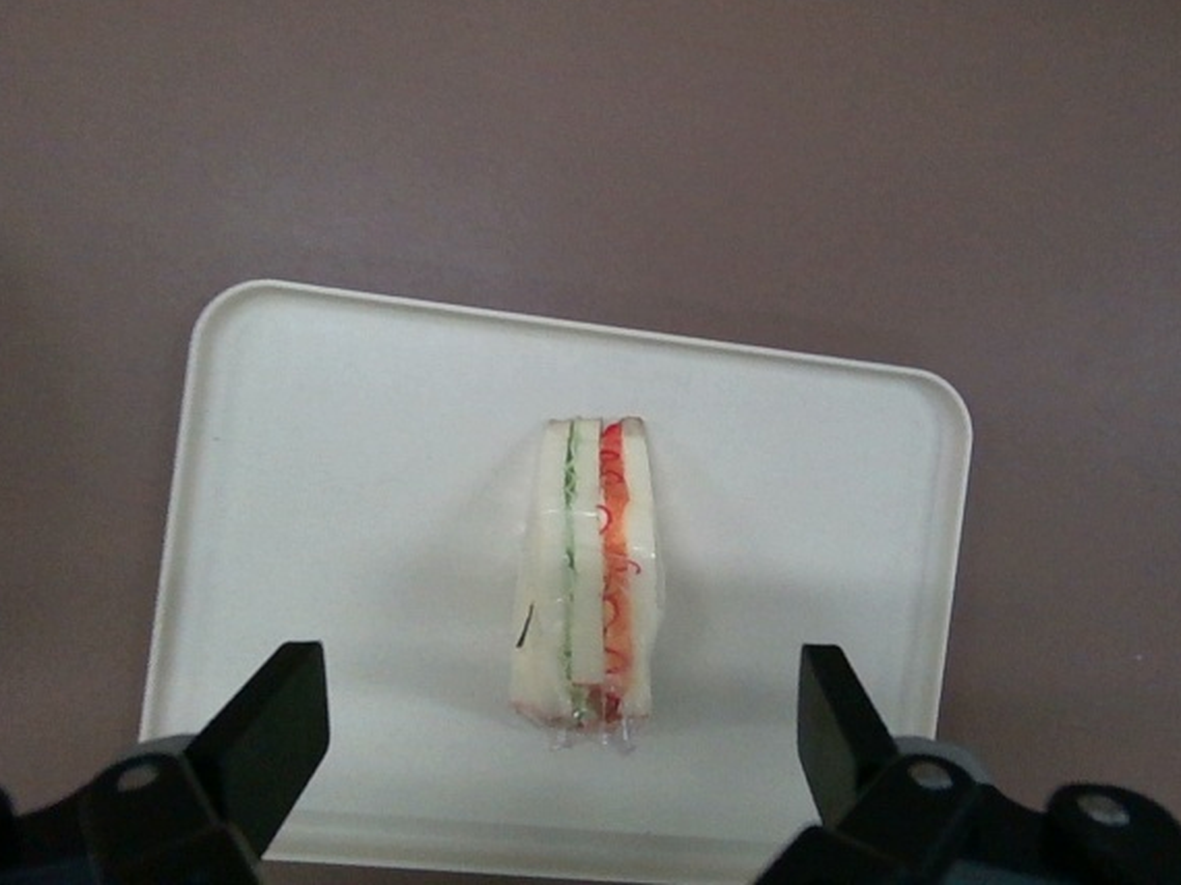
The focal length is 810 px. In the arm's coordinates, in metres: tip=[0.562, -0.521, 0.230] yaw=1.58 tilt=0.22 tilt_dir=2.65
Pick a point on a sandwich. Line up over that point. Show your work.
Sandwich: pixel (589, 579)
Spot straight below the gripper: (553, 530)
Error right in the image: about 0.015 m
Error up in the image: about -0.018 m
Image right, in the arm's axes = (cos(yaw), sin(yaw)) = (cos(1.58), sin(1.58)) = (-0.009, 1.000)
Image up, in the arm's axes = (-sin(yaw), cos(yaw)) = (-1.000, -0.009)
Move = error right * image right + error up * image up = 0.015 * (-0.009, 1.000) + (-0.018) * (-1.000, -0.009) = (0.018, 0.015) m
Goal = tip + move = (0.562, -0.521) + (0.018, 0.015) = (0.580, -0.506) m
Distance to move = sqrt(0.018^2 + 0.015^2) = 0.023 m
Lined up before moving (within 0.02 m)? 0.023 >= 0.02, so no
